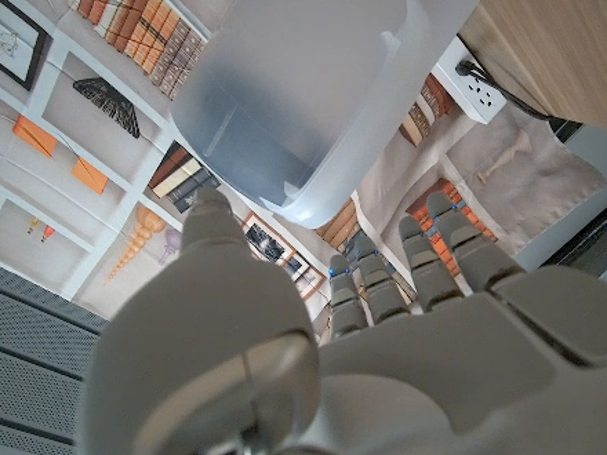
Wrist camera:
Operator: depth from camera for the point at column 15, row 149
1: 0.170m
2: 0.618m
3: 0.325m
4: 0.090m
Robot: 2
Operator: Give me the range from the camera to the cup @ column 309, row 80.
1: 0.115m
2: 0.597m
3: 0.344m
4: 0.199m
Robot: 4
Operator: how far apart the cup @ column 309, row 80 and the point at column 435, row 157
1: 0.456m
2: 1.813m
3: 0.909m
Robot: 1
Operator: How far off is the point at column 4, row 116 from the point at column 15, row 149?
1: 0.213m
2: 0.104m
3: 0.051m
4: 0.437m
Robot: 3
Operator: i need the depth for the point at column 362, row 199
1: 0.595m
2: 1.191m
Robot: 1
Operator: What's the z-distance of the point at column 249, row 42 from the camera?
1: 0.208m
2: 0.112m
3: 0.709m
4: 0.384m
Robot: 1
